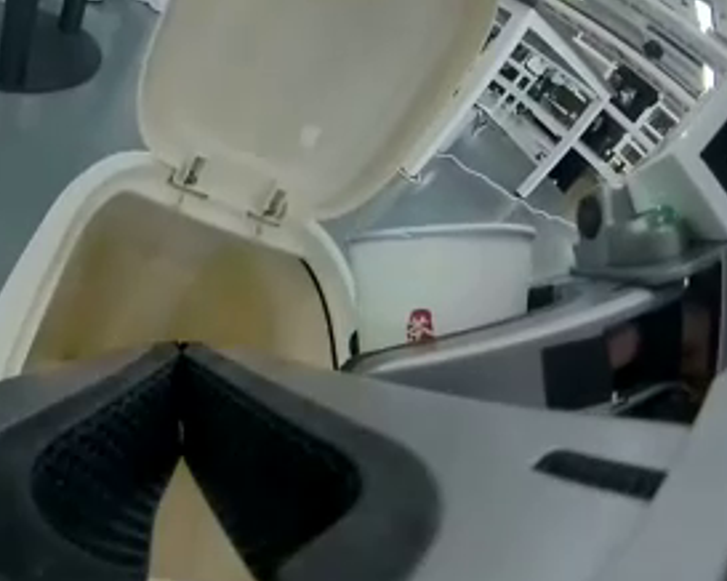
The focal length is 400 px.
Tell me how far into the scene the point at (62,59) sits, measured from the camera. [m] 0.714 metres
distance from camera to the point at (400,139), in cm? 27.5 centimetres
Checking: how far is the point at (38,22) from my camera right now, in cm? 71.5 centimetres
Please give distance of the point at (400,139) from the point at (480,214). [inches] 63.1 inches
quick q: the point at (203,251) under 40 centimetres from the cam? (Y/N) Y
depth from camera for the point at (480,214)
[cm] 179.5 centimetres
